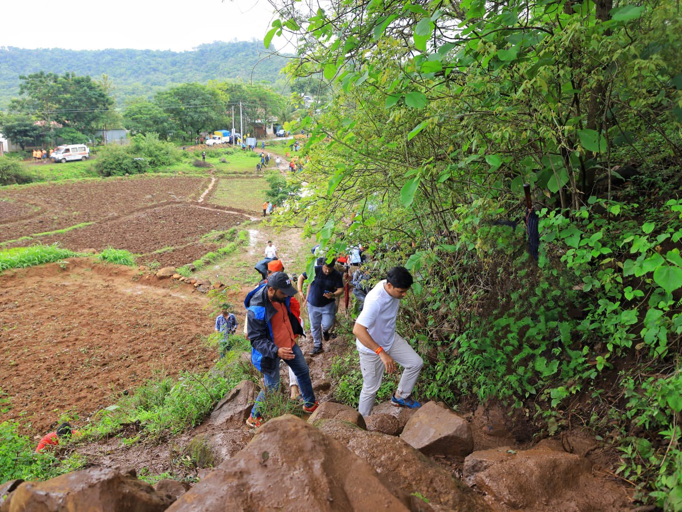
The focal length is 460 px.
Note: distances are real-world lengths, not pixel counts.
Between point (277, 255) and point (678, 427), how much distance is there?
13.0 metres

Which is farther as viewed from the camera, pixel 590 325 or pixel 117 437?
pixel 117 437

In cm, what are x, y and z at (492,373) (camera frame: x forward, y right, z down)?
(409, 133, 103)

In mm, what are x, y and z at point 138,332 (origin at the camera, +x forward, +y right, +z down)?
(9887, -4379, 1657)

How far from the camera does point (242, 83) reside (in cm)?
6086

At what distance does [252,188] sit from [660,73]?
29.4 metres

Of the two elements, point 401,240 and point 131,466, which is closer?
point 131,466

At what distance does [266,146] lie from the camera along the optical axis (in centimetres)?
5777

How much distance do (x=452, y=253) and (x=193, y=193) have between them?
85.6ft

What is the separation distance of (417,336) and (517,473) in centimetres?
205

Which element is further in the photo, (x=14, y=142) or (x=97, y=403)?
(x=14, y=142)

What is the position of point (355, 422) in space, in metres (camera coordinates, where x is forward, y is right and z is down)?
(3.57, 0.11, 1.28)

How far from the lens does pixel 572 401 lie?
3551mm

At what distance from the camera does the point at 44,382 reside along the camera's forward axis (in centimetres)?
768

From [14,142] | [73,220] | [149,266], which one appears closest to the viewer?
[149,266]

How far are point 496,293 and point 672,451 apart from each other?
6.62ft

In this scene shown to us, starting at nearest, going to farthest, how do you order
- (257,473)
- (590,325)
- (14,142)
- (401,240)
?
1. (257,473)
2. (590,325)
3. (401,240)
4. (14,142)

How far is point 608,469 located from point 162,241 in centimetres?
1716

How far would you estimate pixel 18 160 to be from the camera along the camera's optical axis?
33598mm

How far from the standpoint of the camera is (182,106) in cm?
5433

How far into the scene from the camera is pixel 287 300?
15.4 feet

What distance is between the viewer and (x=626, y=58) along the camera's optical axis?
320 centimetres

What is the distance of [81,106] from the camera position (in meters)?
49.9
